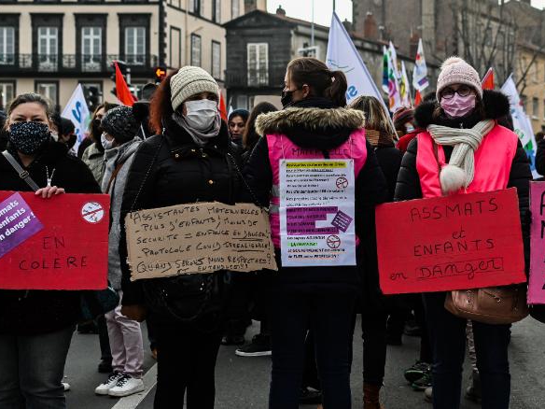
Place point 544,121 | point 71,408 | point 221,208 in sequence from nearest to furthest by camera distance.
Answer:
point 221,208 → point 71,408 → point 544,121

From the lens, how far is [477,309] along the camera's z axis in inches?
160

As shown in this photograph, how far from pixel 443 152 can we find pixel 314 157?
2.24ft

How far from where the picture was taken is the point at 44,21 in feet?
194

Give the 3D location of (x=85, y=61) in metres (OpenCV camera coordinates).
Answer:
(-12.68, -9.72, 58.73)

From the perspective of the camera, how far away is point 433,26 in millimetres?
64798

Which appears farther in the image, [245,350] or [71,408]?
[245,350]

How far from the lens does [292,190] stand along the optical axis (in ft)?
13.7

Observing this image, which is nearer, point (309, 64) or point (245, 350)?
point (309, 64)

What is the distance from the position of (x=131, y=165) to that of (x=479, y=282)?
5.89ft

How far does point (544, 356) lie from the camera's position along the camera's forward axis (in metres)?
7.44

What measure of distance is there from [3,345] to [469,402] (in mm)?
3244

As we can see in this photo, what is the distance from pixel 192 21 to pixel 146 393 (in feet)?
185

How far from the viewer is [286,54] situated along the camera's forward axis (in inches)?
2389

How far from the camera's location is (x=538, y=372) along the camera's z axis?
6831 mm

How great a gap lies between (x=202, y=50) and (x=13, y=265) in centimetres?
5804

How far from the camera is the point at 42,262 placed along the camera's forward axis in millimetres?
4123

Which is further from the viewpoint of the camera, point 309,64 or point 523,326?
point 523,326

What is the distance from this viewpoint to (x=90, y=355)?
7.62 meters

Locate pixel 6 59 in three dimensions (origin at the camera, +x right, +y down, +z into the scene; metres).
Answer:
(-18.21, -9.96, 59.65)

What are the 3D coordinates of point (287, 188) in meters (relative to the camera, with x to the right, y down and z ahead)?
(0.08, -0.08, 4.18)

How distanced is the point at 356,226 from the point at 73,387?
317cm

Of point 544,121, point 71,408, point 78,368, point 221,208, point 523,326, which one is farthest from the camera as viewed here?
point 544,121
